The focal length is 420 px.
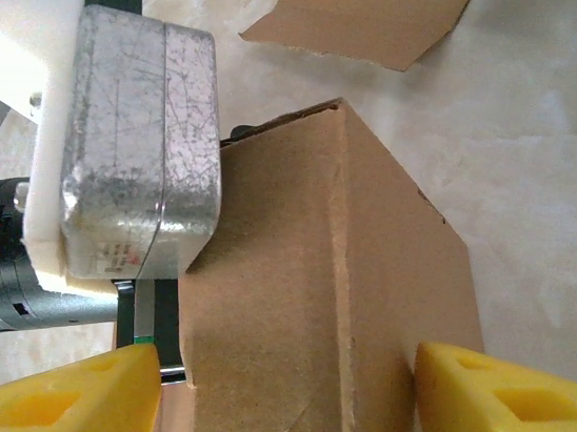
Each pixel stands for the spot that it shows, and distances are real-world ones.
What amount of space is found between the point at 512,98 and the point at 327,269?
0.189 meters

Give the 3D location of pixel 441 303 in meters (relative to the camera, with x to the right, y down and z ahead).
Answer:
(0.049, 0.028, 0.133)

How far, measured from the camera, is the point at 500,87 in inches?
8.70

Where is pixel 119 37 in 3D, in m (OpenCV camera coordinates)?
(-0.028, -0.030, 0.068)

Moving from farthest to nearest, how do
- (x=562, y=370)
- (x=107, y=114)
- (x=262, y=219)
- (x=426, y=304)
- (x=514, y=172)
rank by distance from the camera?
(x=514, y=172) → (x=562, y=370) → (x=426, y=304) → (x=262, y=219) → (x=107, y=114)

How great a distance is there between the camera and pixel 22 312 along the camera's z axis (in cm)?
13.4

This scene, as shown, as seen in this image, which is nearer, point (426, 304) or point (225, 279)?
point (225, 279)

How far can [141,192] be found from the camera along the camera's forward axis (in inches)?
2.37

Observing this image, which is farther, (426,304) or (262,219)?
(426,304)

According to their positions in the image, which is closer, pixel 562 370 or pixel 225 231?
pixel 225 231

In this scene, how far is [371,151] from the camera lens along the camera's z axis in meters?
0.099

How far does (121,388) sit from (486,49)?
245 mm

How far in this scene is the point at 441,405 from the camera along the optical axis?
0.261 ft

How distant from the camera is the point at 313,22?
29.4cm

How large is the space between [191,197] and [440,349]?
0.060 m

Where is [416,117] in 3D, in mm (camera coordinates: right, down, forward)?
(75, -58, 242)

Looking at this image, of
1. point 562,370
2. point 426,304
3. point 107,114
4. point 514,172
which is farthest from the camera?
point 514,172

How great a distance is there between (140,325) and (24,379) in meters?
0.041

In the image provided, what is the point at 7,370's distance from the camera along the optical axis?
1.255ft

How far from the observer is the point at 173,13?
408 mm

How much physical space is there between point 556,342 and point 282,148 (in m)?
0.162

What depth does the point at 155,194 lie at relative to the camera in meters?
0.061

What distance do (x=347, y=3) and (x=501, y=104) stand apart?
0.137m
